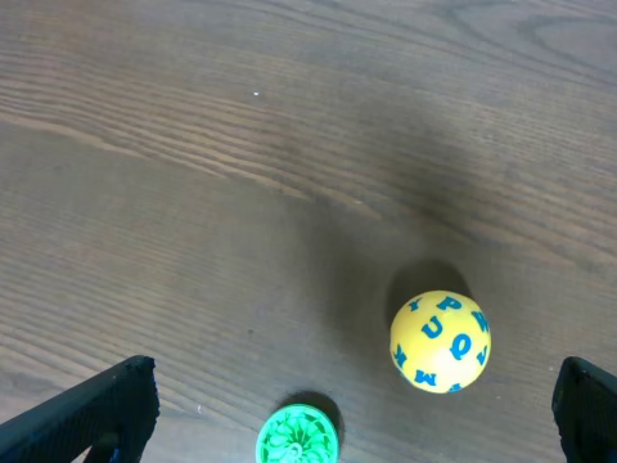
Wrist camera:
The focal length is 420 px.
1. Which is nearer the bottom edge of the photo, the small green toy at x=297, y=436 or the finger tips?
the small green toy at x=297, y=436
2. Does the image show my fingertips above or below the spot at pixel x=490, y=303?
below
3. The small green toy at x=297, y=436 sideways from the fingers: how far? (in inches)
left by 1.3 inches
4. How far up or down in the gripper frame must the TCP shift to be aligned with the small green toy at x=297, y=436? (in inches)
down by 6.3 inches
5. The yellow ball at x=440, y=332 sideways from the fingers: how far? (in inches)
right by 2.1 inches
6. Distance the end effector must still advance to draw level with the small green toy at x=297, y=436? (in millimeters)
108 millimeters
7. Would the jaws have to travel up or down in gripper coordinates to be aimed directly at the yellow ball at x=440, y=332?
down
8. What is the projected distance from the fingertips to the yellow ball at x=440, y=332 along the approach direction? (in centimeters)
12.7 centimeters
